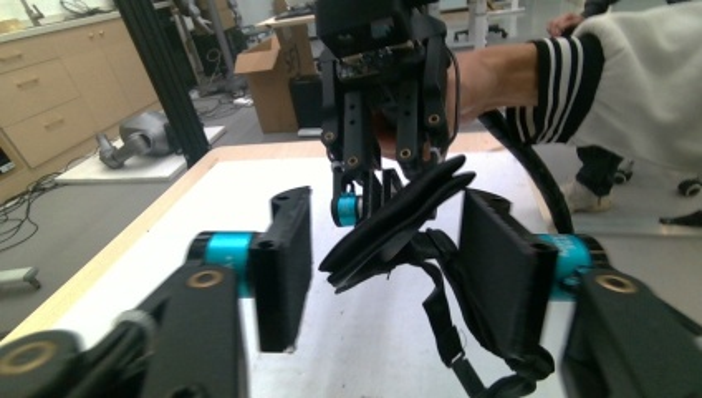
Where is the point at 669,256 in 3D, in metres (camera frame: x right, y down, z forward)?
(1.052, 0.189, 1.179)

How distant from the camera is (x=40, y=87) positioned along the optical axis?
7.826 feet

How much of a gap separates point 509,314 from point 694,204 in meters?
1.790

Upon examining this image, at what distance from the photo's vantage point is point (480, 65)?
0.251 m

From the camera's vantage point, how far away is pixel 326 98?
0.662 ft

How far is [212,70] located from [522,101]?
12.463ft

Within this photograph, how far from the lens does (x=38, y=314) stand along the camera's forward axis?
1.334ft

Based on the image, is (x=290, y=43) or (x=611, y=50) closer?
(x=611, y=50)

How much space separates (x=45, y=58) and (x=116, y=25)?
710mm

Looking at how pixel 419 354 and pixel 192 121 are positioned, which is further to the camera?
pixel 192 121

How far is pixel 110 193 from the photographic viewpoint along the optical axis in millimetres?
2104

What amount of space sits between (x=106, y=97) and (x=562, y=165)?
3.204 meters

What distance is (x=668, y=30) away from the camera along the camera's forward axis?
0.248 meters

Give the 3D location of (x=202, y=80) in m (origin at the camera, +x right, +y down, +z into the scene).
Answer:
(-1.490, -1.188, 3.592)

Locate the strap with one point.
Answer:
(442, 317)

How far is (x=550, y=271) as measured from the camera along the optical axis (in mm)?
75

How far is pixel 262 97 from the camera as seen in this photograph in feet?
7.596

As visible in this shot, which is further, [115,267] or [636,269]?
[636,269]
